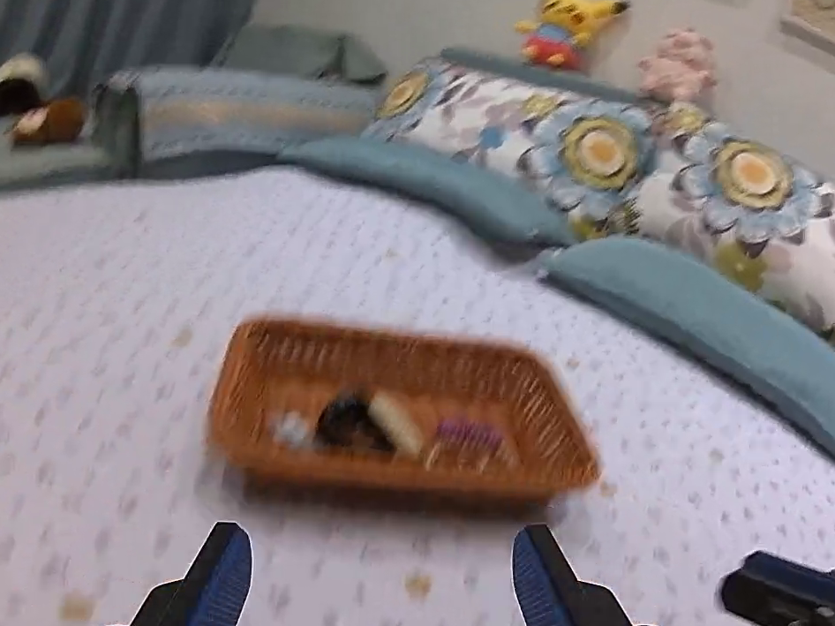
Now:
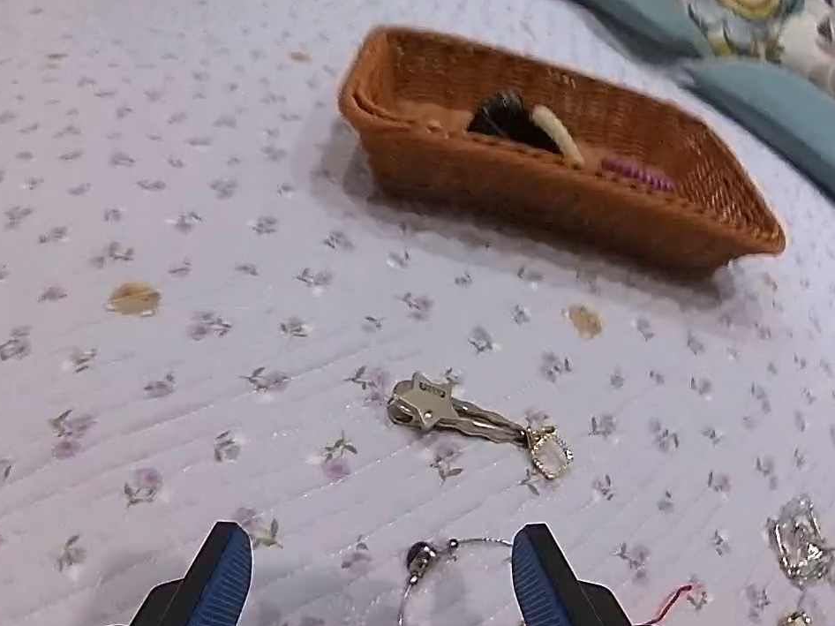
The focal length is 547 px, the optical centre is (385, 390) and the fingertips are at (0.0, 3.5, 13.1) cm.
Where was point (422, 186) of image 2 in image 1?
[284, 479]
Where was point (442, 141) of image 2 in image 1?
[290, 461]
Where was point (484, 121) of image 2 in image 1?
[328, 424]
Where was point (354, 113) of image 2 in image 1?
[220, 433]
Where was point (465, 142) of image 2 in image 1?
[309, 457]
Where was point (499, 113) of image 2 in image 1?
[341, 414]
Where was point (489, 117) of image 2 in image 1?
[332, 420]
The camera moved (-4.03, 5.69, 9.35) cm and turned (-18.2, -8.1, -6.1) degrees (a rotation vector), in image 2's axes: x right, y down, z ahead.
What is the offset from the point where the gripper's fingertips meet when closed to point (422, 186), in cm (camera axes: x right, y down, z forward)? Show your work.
In image 1: (284, 479)
Lens distortion: too large to triangulate
Depth ≈ 29.5 cm
Right of the camera ≈ 2.1 cm
Down from the camera ≈ -11.6 cm
Offset = (right, down, depth) - fingertips = (2.1, -11.6, 29.5) - (0.0, 3.5, 13.1) = (2.1, -15.1, 16.4) cm
Would closing now pinch that exact spot? no
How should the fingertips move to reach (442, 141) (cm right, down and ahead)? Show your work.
In image 1: (290, 461)
Lens distortion: too large to triangulate
Depth ≈ 24.9 cm
Right of the camera ≈ 2.8 cm
Down from the camera ≈ -12.3 cm
Offset = (right, down, depth) - fingertips = (2.8, -12.3, 24.9) - (0.0, 3.5, 13.1) = (2.8, -15.8, 11.8) cm
Would closing now pinch that exact spot? no
